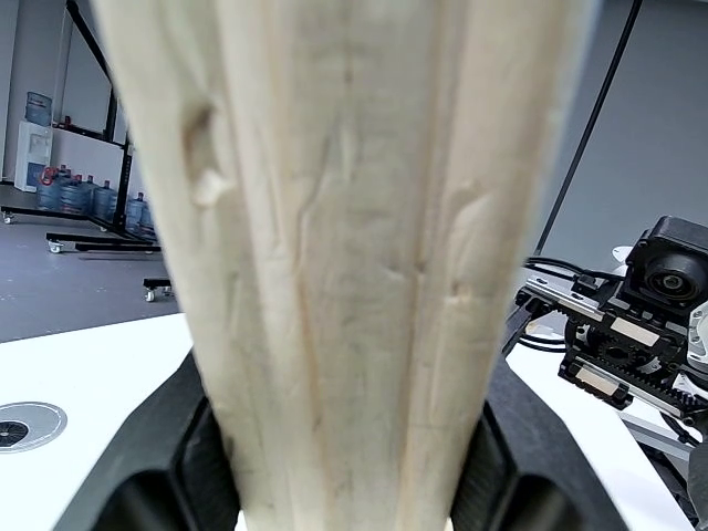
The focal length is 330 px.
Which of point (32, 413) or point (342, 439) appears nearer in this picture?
point (342, 439)

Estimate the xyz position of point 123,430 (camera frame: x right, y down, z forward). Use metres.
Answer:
(-0.038, 0.023, 0.055)

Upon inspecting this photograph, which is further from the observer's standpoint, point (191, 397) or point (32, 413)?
point (32, 413)

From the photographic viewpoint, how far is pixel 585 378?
7.85 inches

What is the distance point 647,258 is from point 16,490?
396 mm

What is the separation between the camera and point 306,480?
61 millimetres

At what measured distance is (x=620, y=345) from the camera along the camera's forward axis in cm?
18.6

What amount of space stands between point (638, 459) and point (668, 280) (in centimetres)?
49.4

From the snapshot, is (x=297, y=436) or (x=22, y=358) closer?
(x=297, y=436)

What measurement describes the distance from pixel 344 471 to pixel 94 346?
432mm

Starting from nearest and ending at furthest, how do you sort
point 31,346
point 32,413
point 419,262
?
point 419,262 → point 32,413 → point 31,346

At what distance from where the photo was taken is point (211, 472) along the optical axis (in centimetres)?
5.7

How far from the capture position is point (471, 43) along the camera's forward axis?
0.116 feet

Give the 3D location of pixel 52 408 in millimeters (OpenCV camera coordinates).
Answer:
(-253, 99, 279)

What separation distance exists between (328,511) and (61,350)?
420 millimetres

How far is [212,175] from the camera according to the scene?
0.041m

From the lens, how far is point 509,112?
0.038 metres

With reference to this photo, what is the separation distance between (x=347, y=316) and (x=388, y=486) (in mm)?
36

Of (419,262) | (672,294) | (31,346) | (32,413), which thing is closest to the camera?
(419,262)

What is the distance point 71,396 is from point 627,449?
0.729m

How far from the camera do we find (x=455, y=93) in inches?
1.47

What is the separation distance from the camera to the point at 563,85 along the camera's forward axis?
3.7 centimetres

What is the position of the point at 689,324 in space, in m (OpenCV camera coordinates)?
(0.174, 0.018, 0.172)
